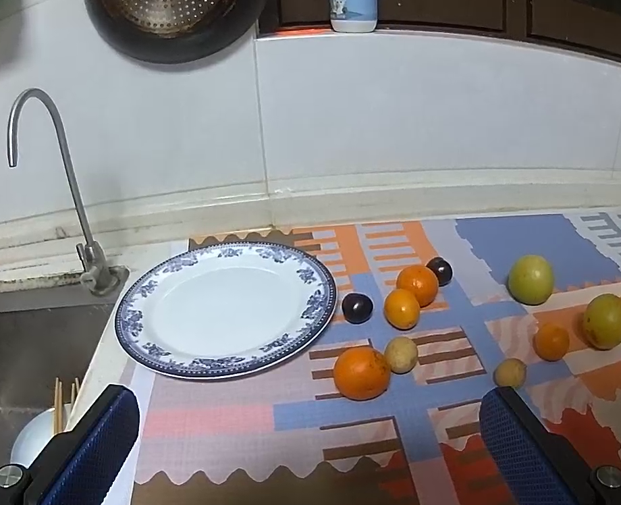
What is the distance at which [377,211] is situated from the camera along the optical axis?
1.817 feet

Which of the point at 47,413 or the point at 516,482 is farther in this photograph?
the point at 47,413

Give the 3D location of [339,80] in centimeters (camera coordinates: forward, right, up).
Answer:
(47.7, 3.6, 21.1)

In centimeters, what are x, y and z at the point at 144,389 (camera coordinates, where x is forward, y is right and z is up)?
(30.8, -13.6, -11.2)

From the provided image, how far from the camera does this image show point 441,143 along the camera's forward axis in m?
0.531

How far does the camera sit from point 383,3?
1.606 feet

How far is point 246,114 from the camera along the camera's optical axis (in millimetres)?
488

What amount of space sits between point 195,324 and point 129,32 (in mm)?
329

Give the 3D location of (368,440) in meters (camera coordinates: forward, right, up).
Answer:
(0.261, 0.040, -0.128)

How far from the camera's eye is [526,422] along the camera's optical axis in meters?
0.083

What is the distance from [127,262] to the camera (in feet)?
1.638

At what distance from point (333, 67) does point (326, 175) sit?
5.65 inches

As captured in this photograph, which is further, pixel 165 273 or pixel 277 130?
pixel 277 130

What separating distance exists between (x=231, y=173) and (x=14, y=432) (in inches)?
20.40

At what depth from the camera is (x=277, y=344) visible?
33.7cm

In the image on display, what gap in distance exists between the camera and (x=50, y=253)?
522 mm

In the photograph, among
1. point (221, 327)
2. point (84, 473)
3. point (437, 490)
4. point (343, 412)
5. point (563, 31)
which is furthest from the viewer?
point (563, 31)

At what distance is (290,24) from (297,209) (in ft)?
0.832

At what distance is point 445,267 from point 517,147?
0.273 meters

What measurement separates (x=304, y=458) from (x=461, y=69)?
48.4 cm

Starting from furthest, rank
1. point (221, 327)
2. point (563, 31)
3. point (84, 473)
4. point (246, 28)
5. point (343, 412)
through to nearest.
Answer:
point (563, 31) > point (246, 28) > point (221, 327) > point (343, 412) > point (84, 473)

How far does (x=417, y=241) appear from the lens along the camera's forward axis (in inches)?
19.63

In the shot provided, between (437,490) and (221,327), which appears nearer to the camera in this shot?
(437,490)
